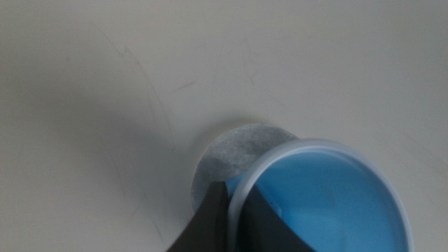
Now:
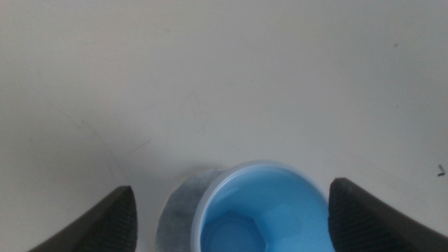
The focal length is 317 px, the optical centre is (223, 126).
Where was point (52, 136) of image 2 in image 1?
[92, 59]
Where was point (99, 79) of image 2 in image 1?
[147, 5]
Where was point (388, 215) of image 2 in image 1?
on the gripper
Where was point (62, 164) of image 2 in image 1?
[101, 92]
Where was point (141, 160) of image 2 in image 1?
[184, 101]
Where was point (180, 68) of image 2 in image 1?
[235, 7]
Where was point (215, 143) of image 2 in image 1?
[262, 96]
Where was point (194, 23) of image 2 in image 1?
out of view
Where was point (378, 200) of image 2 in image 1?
on the gripper
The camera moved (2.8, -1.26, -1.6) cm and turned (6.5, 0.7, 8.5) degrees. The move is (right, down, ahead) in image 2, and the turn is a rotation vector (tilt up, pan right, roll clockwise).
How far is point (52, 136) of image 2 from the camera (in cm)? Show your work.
Match in image 1: (92, 59)
Lens distortion: small
With the camera's turn undone = (92, 59) rotated by (-6.5, -0.7, -8.5) degrees = (84, 116)
Shift in x = 84 − 52 = 32 px
Pixels from centre = 84 − 223 = -139 px
Depth = (focal length × move right − pixels from centre × move ahead) / shift = (317 × 2.8 − (-139) × (-1.6)) / 32 = (887.6 − 222.4) / 32 = 665.2 / 32 = 20.8 cm
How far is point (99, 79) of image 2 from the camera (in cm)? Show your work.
Match in image 1: (147, 5)
Lens distortion: small
With the camera's turn undone = (147, 5) rotated by (-6.5, -0.7, -8.5) degrees = (132, 56)
Shift in x = 132 − 99 = 33 px
Pixels from centre = 132 − 223 = -91 px
Depth = (focal length × move right − pixels from centre × move ahead) / shift = (317 × 2.8 − (-91) × (-1.6)) / 33 = (887.6 − 145.6) / 33 = 742 / 33 = 22.5 cm
